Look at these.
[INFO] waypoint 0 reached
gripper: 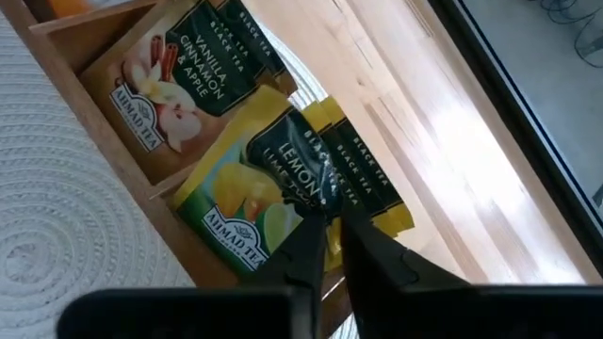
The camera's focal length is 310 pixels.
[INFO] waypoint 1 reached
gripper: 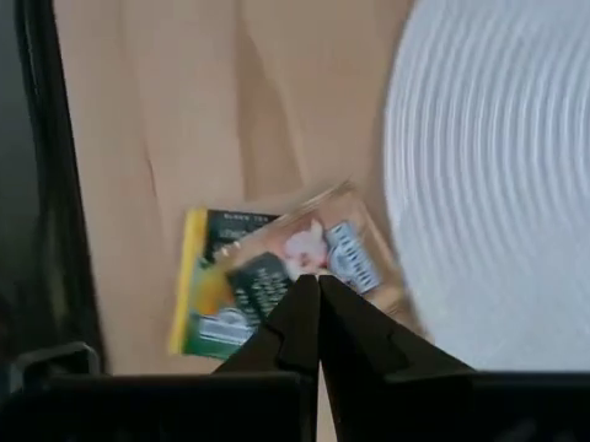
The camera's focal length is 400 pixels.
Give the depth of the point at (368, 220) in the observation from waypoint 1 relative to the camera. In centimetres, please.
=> 18.7 centimeters
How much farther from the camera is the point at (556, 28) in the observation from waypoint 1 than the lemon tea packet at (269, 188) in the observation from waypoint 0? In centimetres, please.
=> 6.0 centimeters
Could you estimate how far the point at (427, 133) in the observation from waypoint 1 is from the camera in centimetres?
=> 18.4 centimeters
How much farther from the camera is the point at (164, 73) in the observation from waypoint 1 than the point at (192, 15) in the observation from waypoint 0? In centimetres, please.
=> 9.5 centimeters
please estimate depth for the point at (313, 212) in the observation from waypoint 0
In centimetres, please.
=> 10.9 centimeters
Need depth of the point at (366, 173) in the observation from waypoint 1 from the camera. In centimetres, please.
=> 19.0 centimeters
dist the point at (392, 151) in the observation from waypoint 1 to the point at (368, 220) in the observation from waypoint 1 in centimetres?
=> 3.4 centimeters
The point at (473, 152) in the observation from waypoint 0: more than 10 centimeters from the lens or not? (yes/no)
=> yes
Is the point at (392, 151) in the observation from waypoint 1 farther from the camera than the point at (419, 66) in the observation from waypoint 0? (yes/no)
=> no
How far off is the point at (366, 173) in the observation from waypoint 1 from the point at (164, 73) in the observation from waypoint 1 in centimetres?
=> 13.1 centimeters
